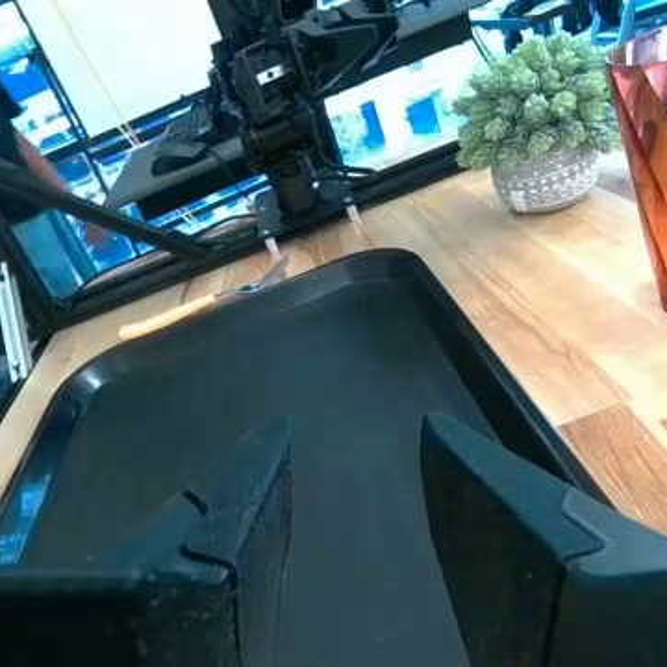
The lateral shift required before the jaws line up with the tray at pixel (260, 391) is 5cm left.
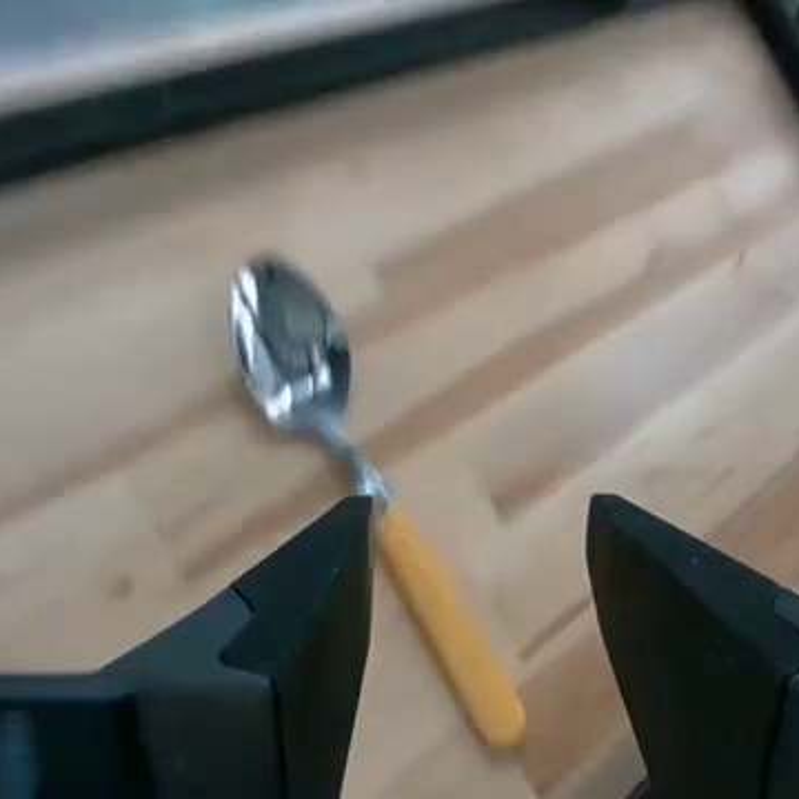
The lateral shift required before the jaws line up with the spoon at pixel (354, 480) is 4cm left.
